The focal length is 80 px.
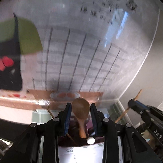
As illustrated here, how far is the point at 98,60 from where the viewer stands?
0.221m

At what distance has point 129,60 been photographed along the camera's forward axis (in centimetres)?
24.8

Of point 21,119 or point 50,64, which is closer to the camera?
point 50,64

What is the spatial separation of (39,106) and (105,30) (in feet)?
1.129

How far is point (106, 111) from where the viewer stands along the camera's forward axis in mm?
389

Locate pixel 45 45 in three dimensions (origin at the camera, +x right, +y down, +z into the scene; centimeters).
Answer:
(-8.3, -8.7, 15.2)

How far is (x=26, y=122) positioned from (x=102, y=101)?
366 millimetres

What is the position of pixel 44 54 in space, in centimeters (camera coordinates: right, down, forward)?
(-9.1, -6.8, 16.5)

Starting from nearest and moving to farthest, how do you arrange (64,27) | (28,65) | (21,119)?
(64,27)
(28,65)
(21,119)

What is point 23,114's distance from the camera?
233mm

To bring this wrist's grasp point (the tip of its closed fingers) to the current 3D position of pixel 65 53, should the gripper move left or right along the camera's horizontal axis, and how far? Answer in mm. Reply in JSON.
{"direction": "left", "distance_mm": 37}

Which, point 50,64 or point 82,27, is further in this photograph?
point 50,64

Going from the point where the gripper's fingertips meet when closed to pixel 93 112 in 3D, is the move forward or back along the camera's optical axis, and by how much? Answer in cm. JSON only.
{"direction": "back", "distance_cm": 3.5}

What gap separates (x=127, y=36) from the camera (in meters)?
0.182

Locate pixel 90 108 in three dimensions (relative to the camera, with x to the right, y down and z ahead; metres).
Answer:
(0.015, 0.040, 0.110)

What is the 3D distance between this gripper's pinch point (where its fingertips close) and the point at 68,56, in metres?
0.124

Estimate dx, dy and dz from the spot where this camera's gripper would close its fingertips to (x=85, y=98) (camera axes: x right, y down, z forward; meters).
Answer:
(0.019, 0.029, 0.189)

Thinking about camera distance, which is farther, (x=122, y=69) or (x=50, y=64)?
(x=122, y=69)

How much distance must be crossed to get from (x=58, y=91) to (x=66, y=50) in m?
0.145

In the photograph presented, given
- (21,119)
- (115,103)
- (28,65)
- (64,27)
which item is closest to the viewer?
(64,27)

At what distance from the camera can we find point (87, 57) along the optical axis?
0.205 m

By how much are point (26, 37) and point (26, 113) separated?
0.285m

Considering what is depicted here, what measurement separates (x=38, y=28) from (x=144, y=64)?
1.380 ft

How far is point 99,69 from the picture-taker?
0.243 m

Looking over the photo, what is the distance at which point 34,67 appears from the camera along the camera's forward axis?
0.179 metres

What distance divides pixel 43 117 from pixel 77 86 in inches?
7.53

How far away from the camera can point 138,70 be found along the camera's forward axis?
30.1 centimetres
